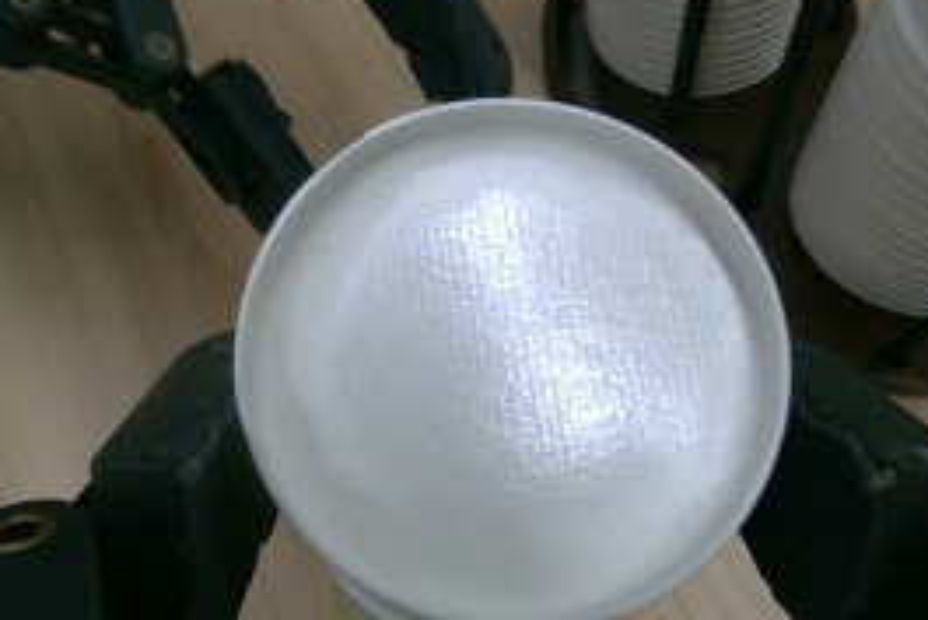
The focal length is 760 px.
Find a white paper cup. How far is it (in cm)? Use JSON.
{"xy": [513, 366], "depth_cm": 7.8}
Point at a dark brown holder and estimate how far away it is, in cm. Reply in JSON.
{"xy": [695, 120], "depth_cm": 25.6}
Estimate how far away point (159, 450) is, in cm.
6.9
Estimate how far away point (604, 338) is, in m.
0.08
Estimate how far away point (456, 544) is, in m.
0.07
